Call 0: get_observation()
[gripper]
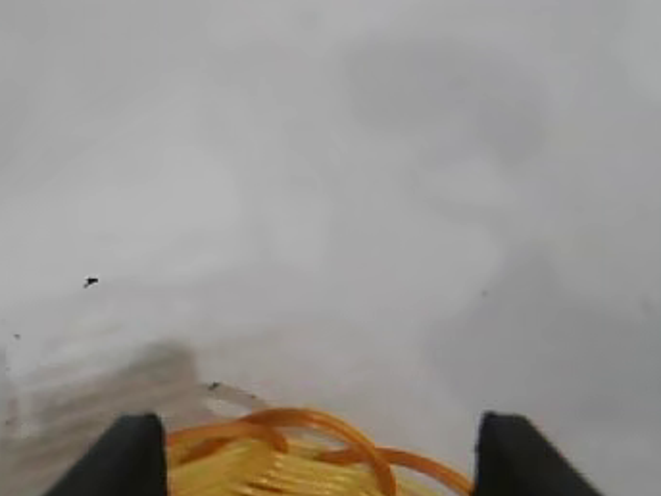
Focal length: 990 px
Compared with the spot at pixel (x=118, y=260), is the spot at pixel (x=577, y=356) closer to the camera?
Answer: no
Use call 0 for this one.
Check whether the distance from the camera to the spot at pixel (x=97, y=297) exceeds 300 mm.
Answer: no
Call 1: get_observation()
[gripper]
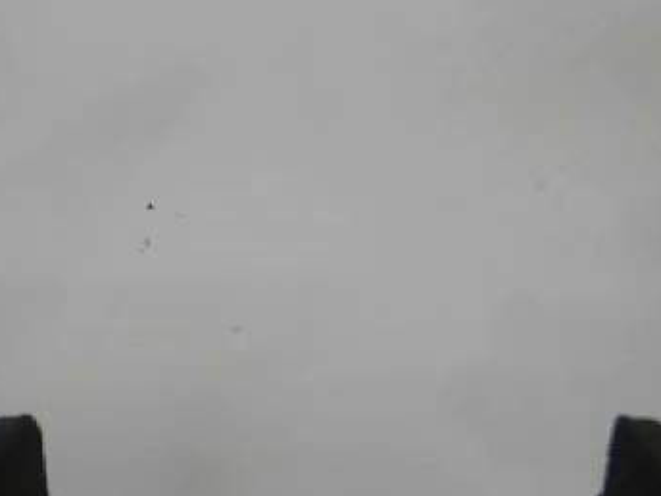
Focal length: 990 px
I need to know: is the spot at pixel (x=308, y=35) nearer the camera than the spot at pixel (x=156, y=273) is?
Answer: no
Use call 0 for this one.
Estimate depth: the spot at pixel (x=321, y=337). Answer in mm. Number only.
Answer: 262
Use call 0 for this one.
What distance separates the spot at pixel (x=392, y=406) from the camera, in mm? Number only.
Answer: 267
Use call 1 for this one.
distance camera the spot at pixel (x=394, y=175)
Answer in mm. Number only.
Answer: 442
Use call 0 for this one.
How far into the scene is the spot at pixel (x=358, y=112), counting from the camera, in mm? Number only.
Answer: 274
